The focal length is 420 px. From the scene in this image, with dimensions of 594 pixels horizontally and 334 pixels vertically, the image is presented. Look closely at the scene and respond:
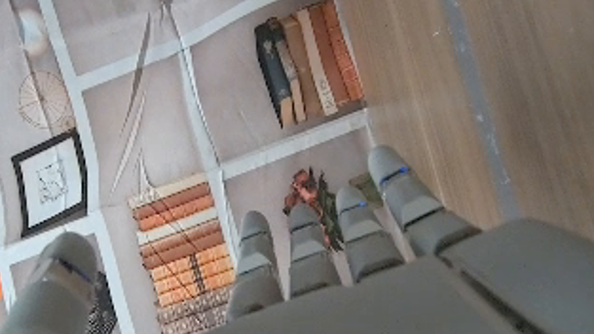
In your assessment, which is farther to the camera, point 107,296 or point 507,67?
point 107,296

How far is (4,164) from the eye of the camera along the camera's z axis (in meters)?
0.511

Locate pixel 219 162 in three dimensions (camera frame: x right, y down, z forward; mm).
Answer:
(-97, -5, 509)

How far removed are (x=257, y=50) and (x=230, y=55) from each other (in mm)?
33

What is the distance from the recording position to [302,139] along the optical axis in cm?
51.7

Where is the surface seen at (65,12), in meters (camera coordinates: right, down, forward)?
(-0.303, -0.185, 0.522)

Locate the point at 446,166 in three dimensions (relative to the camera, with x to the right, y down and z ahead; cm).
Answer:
(10.4, 0.0, 31.8)

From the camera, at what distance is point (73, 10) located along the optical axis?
52.4cm

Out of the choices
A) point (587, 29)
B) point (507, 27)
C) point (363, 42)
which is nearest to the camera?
point (587, 29)

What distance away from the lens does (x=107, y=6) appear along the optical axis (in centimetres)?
53.0

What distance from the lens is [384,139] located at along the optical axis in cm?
47.2

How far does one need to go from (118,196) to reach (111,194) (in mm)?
10

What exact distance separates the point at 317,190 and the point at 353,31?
171 mm

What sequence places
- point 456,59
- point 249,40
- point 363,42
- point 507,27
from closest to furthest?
point 507,27 → point 456,59 → point 363,42 → point 249,40

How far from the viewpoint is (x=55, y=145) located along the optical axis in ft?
1.709

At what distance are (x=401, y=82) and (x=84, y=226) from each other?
39.6 centimetres

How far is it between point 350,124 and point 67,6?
38.9 centimetres

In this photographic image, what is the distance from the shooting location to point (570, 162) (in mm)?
188

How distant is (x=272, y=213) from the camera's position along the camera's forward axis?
50.5 centimetres

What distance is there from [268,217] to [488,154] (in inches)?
11.61

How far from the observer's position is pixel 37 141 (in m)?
0.519

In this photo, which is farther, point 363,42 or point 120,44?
point 120,44
